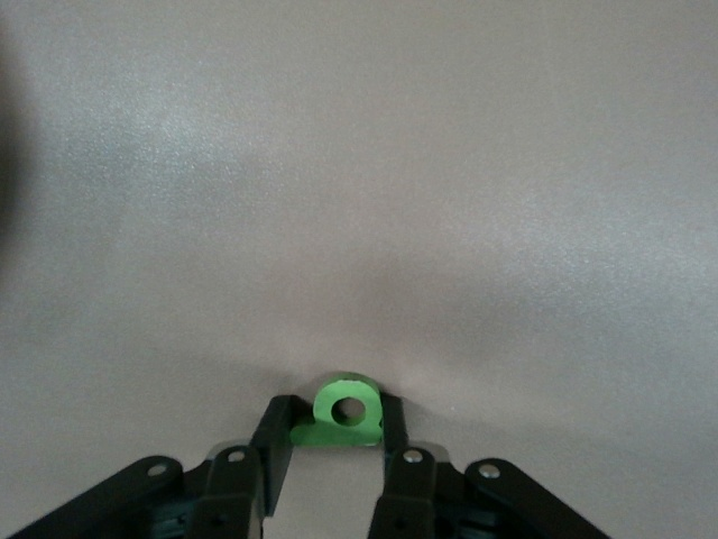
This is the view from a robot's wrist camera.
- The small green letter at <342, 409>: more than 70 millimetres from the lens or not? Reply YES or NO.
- YES.
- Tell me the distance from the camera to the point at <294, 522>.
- ~158 millimetres.
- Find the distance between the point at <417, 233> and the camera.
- ~147 millimetres.
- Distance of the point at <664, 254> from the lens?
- ~147 millimetres.
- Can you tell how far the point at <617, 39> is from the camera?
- ~140 millimetres.
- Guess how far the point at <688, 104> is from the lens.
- ~142 millimetres.
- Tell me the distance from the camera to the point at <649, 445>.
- ~154 millimetres.
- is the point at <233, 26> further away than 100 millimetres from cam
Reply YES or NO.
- YES.
